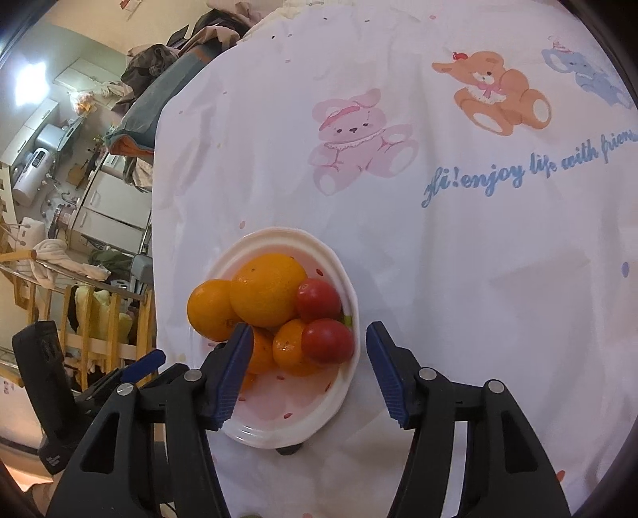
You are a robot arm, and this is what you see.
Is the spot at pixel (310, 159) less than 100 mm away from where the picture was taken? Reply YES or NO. NO.
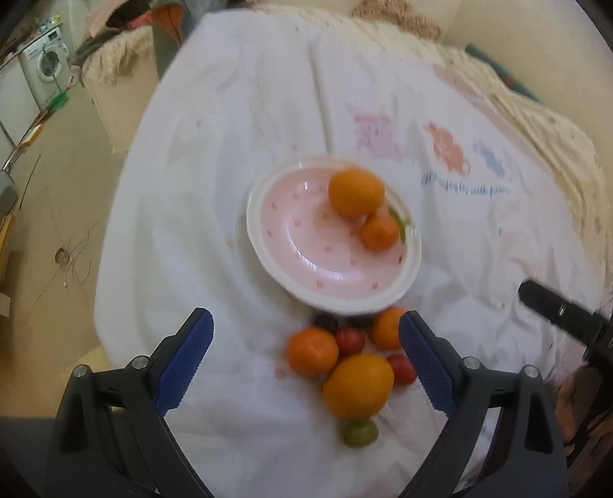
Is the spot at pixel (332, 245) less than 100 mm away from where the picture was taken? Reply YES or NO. NO.
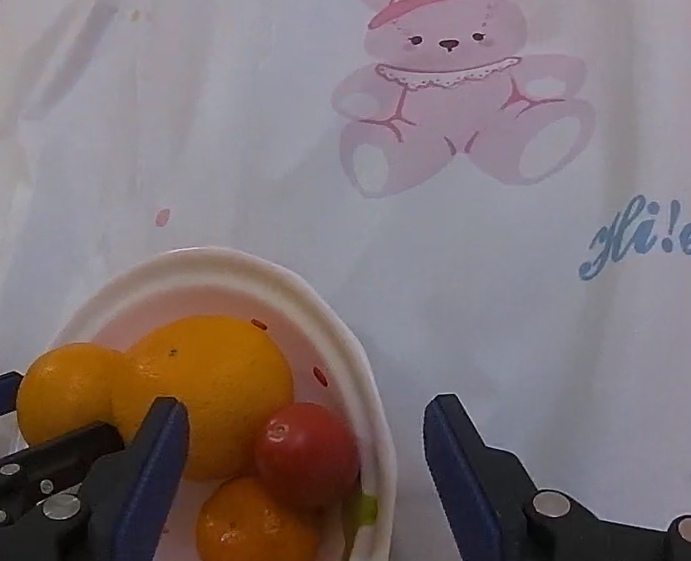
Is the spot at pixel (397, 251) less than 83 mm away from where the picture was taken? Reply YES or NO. NO.
